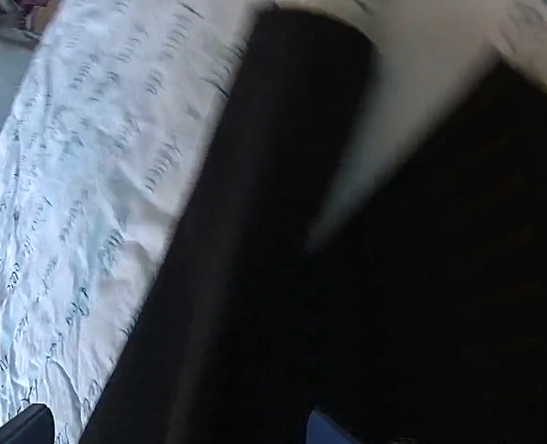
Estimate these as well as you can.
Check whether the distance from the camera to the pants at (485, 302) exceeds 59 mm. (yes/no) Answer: Yes.
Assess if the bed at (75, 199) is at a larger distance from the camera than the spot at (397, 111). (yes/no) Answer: Yes.
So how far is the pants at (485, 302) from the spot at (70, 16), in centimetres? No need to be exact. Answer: 50 cm.
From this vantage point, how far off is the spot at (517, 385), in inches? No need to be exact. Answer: 5 in.
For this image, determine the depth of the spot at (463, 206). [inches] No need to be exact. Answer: 5 in.
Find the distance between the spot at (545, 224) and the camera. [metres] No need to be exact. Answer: 0.12 m.
